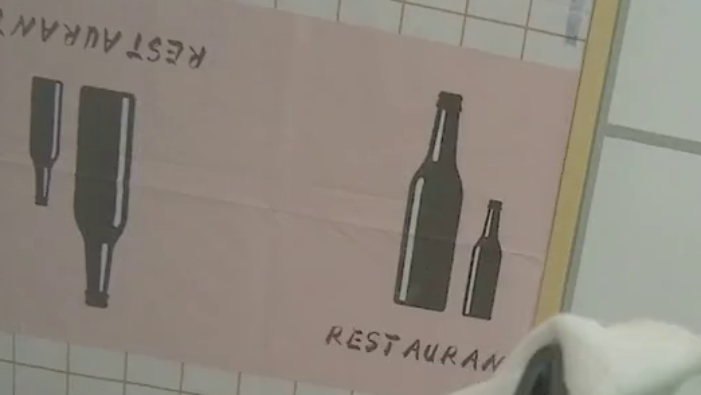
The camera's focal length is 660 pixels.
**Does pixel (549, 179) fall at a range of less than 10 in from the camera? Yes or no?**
No

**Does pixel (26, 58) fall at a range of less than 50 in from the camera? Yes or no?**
Yes

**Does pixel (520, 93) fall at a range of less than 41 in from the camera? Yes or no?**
Yes

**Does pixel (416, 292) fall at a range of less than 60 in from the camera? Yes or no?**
Yes

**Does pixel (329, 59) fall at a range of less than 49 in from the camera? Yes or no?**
Yes

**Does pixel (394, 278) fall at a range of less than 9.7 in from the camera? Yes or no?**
No

